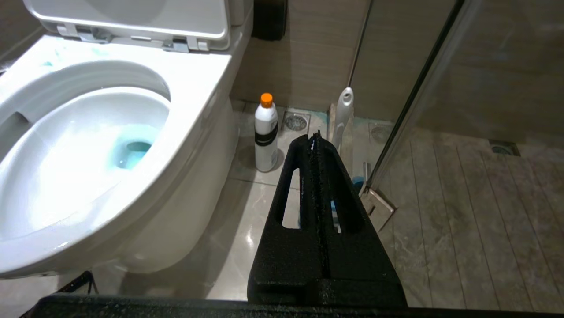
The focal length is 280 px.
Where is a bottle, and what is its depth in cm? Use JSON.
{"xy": [265, 114], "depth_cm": 72.1}
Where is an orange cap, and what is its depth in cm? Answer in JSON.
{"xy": [267, 96], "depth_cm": 71.4}
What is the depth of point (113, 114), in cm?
61.6
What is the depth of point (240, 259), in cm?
71.9
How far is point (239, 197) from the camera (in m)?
0.826
